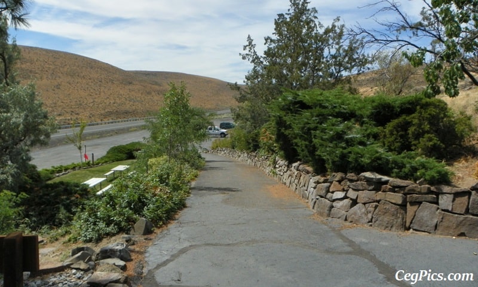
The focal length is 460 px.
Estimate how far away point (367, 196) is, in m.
8.94
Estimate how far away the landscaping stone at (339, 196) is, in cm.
966.8
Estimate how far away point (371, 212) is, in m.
8.77
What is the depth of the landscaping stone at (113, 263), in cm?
656.6
